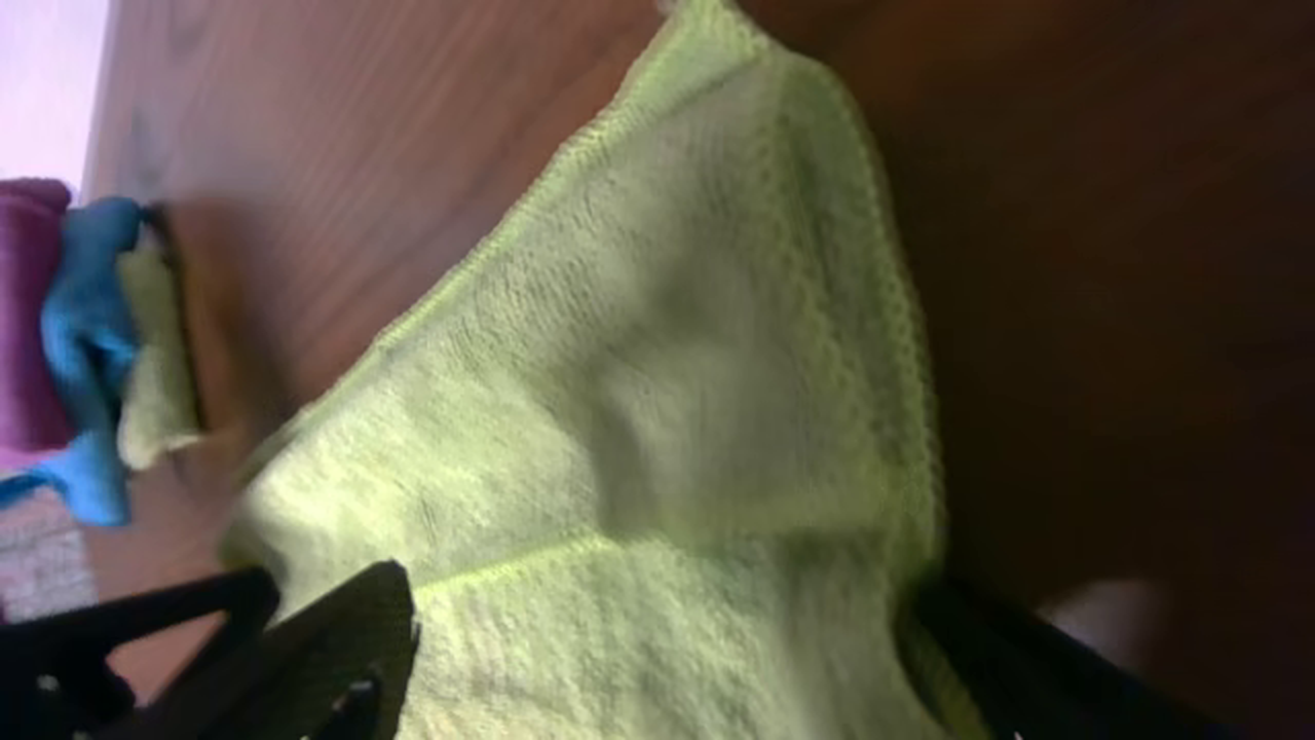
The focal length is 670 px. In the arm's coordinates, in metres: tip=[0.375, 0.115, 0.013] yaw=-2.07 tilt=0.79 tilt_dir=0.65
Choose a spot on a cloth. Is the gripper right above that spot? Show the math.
Cloth: pixel (33, 198)
Spot straight below the gripper: (716, 577)
Gap right in the picture ≈ -0.406 m
Gap up in the picture ≈ 0.087 m
Picture right, in the arm's axes = (cos(yaw), sin(yaw)) = (cos(-2.07), sin(-2.07)) = (-0.479, -0.878)
Picture up, in the arm's axes = (-sin(yaw), cos(yaw)) = (0.878, -0.479)
Move = gap right × picture right + gap up × picture up = -0.406 × (-0.479, -0.878) + 0.087 × (0.878, -0.479) = (0.271, 0.315) m
New position = tip + move = (0.375, 0.115) + (0.271, 0.315) = (0.646, 0.430) m
Length of the move = √(0.271² + 0.315²) = 0.416 m
Lined up (within 0.02 m)? 0.416 ≥ 0.02, so no
